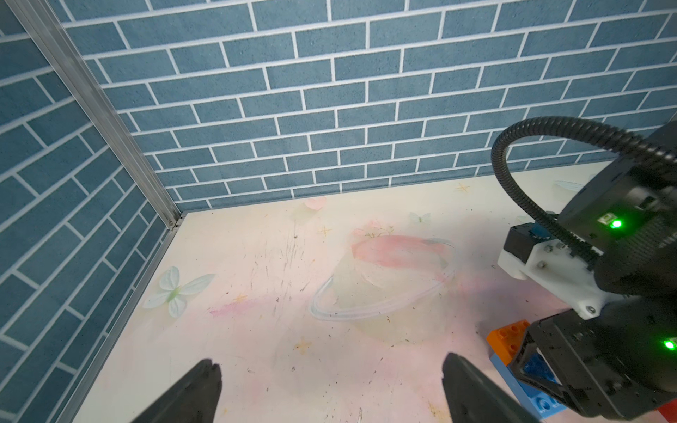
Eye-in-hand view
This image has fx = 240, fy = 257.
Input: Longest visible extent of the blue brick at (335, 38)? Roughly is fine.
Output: Roughly 11cm at its longest.
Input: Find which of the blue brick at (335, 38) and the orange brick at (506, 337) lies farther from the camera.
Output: That's the blue brick.
